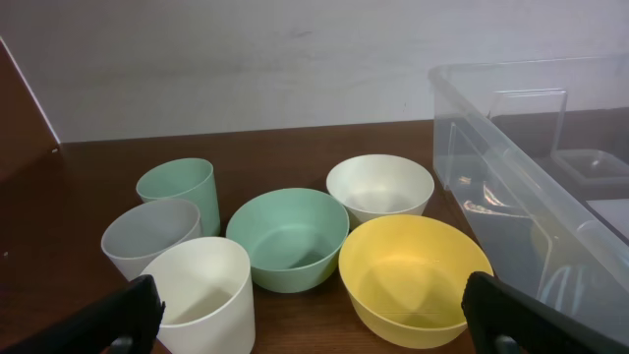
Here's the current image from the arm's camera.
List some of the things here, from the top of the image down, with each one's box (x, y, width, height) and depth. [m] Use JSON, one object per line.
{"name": "white cup", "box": [326, 154, 108, 75], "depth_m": 0.418}
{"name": "green cup", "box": [136, 158, 84, 78], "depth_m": 0.366}
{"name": "green cup", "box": [226, 188, 123, 105], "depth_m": 0.355}
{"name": "white cup", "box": [101, 200, 101, 80], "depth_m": 0.290}
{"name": "yellow bowl", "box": [339, 215, 153, 134], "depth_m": 0.300}
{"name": "white cup", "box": [143, 237, 112, 117], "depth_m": 0.261}

